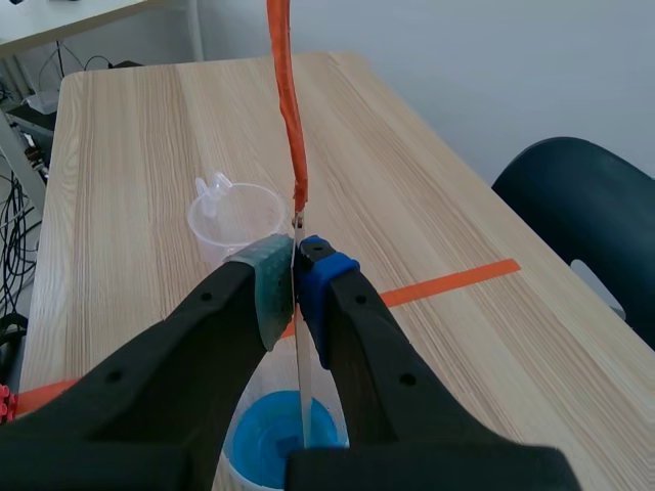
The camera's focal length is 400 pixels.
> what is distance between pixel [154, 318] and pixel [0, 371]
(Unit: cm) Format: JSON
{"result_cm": 37.3}
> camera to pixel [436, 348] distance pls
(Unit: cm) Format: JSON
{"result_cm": 41.0}
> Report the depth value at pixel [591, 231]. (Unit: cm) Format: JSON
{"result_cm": 55.6}
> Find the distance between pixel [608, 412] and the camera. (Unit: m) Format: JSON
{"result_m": 0.373}
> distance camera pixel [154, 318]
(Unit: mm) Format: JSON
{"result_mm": 410}
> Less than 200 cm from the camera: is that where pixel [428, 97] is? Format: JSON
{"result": true}
